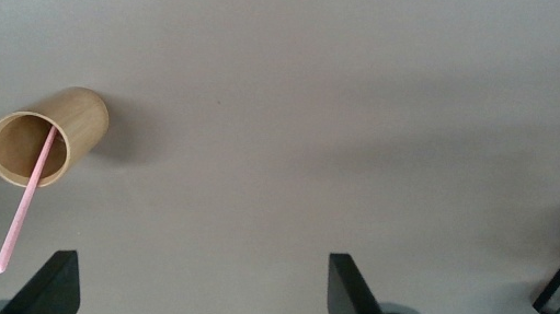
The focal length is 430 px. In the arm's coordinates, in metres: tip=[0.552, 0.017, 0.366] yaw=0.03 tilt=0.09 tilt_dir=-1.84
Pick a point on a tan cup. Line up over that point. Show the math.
Tan cup: pixel (76, 109)
Going straight down, the gripper lands at: (232, 98)
Error right in the image ≈ -0.169 m
Error up in the image ≈ 0.000 m
Image right, in the arm's axes = (cos(yaw), sin(yaw)) = (cos(0.03), sin(0.03)) = (1.000, 0.030)
Image up, in the arm's axes = (-sin(yaw), cos(yaw)) = (-0.030, 1.000)
Move = error right · image right + error up · image up = -0.169 · (1.000, 0.030) + 0.000 · (-0.030, 1.000) = (-0.169, -0.005) m
Goal = tip + move = (0.552, 0.017) + (-0.169, -0.005) = (0.383, 0.012) m
Distance to move = √((-0.169)² + (-0.005)²) = 0.169 m
Already lined up (within 0.02 m)? 0.169 ≥ 0.02, so no
